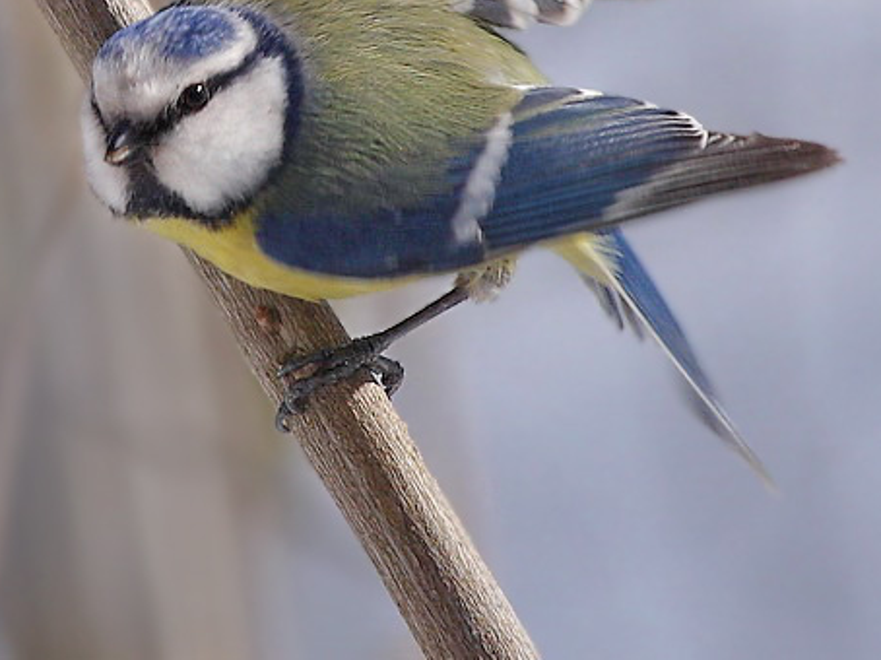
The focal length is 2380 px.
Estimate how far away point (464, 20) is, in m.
0.278
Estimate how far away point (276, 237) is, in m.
0.251
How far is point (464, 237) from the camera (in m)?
0.253
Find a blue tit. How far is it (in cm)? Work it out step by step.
Position in the image: (408, 142)
Edges: (88, 101), (833, 160)
Size in the image = √((833 - 88)² + (160 - 101)²) = 747 px
Real size ≈ 8.2 cm
Depth = focal length × real size / size in the image = 2380 × 8.2 / 747 = 26.1 cm
